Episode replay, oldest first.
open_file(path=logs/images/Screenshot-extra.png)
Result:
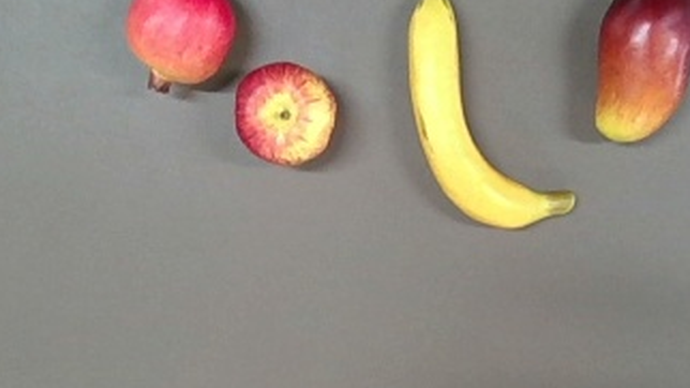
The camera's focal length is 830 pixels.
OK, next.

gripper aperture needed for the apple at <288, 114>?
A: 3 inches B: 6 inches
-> A
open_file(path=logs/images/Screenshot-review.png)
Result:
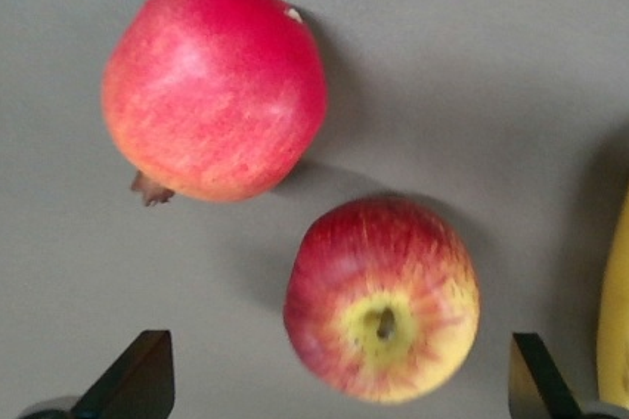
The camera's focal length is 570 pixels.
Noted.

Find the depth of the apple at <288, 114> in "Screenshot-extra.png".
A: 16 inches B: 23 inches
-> B
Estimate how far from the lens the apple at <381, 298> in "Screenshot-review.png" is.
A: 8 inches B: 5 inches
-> A
